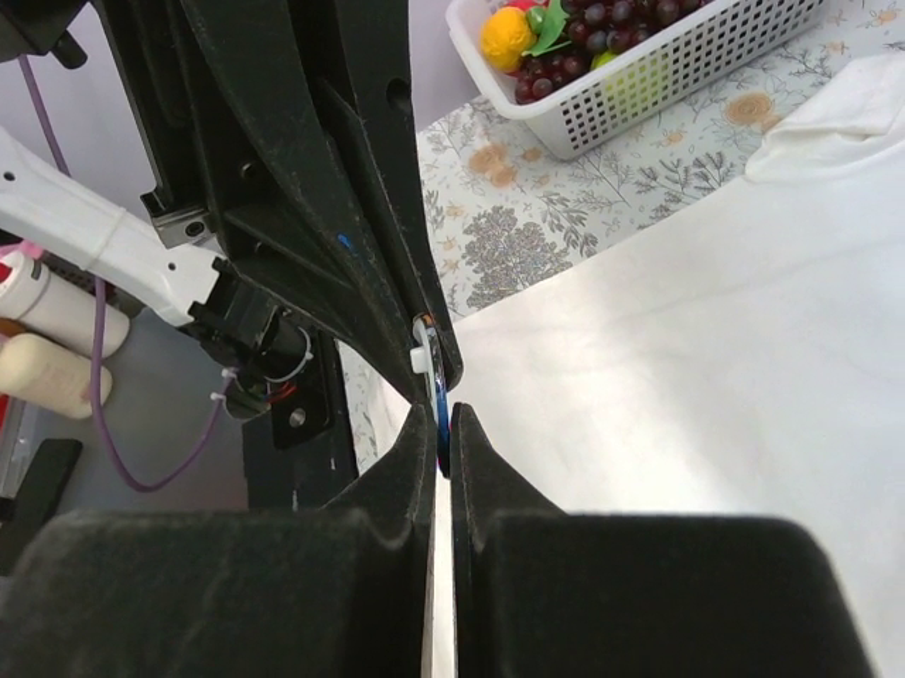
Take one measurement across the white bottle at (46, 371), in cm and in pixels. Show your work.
True size ≈ 7.7 cm
Opposite edges: (35, 403), (57, 345)
Size in pixels = √((57 − 35)² + (403 − 345)²) = 62 px
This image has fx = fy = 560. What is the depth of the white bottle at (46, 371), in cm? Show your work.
Distance from the camera = focal length × true size / size in pixels = 560 × 7.7 / 62 = 69.5 cm
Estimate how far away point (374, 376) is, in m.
0.534
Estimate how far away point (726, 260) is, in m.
0.444
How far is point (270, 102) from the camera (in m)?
0.125
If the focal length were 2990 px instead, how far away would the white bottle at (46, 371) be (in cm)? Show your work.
Distance from the camera = focal length × true size / size in pixels = 2990 × 7.7 / 62 = 371.3 cm
